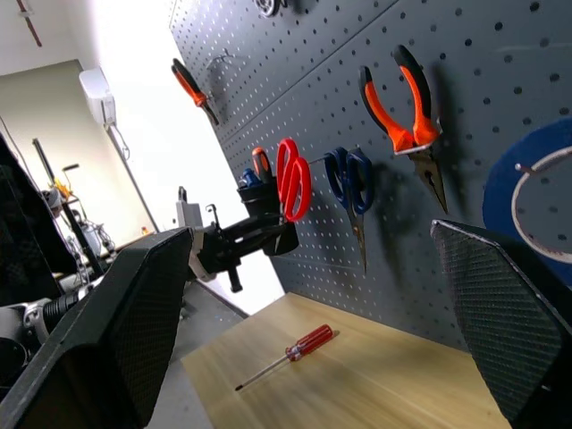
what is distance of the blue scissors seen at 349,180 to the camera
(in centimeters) about 41.4 cm
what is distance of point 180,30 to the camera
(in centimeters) about 75.4 cm
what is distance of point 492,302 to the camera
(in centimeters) about 7.5 cm
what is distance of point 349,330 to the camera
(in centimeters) about 58.2 cm
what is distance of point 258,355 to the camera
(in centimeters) about 64.5 cm
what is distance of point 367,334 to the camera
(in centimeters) about 54.7 cm
